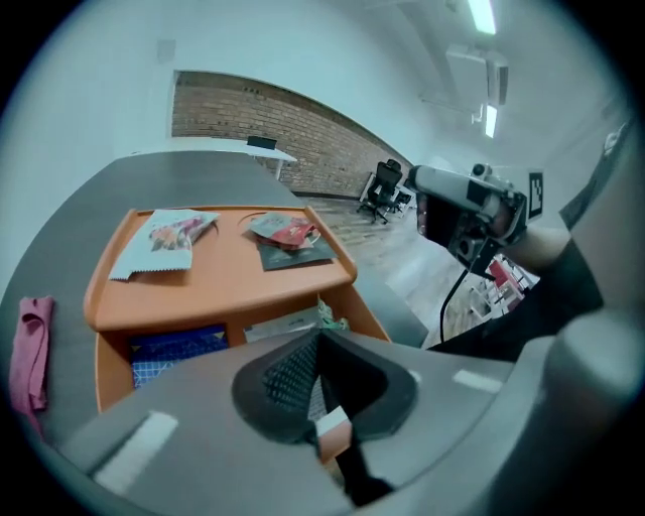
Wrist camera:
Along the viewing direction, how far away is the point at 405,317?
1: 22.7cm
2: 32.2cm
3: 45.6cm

1

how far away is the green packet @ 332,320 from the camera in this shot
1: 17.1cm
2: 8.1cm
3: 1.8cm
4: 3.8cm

1

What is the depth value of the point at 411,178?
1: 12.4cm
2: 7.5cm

1

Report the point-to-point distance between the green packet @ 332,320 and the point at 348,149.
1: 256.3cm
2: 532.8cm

1

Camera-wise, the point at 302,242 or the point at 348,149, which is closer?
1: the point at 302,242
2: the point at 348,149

1

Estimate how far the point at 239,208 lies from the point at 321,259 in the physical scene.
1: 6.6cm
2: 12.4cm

2

